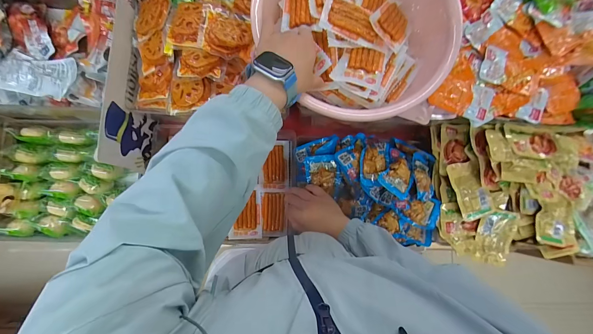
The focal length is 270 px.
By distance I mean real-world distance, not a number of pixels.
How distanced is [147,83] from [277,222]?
0.377 m

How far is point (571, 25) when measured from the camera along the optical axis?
51.4 cm

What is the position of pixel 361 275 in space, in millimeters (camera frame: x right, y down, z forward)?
(70, 117, 290)

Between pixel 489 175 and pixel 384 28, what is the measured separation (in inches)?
14.14

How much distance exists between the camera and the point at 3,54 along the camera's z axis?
0.512m

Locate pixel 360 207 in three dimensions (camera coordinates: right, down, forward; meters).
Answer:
(0.134, 0.084, 0.563)

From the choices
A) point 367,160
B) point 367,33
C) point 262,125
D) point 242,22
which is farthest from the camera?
point 367,160

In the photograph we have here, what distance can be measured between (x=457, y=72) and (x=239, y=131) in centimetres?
45.2

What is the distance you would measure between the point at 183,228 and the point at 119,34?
0.414 metres

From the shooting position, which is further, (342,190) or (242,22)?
(342,190)

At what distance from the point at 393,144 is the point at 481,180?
0.181 metres

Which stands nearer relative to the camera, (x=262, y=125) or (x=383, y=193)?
(x=262, y=125)

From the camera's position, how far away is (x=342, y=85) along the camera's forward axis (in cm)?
43.7

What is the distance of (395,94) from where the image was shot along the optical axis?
46.6cm

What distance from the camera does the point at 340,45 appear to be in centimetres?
43.5

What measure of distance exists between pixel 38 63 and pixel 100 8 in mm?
151

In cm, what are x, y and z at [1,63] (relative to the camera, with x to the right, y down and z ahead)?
(-55.6, -19.5, 50.7)

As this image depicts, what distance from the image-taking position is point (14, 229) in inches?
21.74

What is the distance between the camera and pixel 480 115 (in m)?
0.503

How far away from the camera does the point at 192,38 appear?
0.464 meters

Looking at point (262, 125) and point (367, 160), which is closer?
point (262, 125)

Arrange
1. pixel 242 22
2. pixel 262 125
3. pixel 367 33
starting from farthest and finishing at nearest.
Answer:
pixel 242 22 → pixel 367 33 → pixel 262 125

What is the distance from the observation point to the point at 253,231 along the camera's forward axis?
59.5cm
